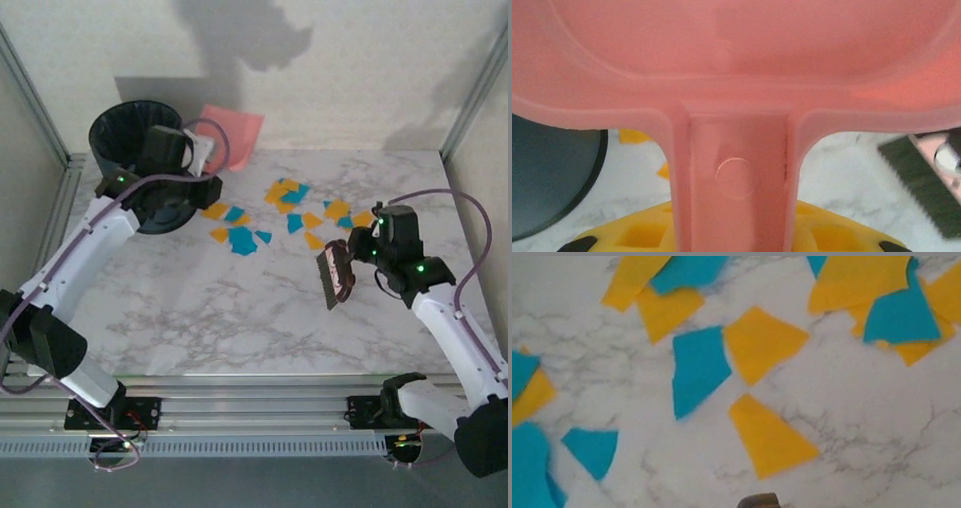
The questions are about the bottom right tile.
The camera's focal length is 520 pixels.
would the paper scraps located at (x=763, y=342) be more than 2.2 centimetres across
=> Yes.
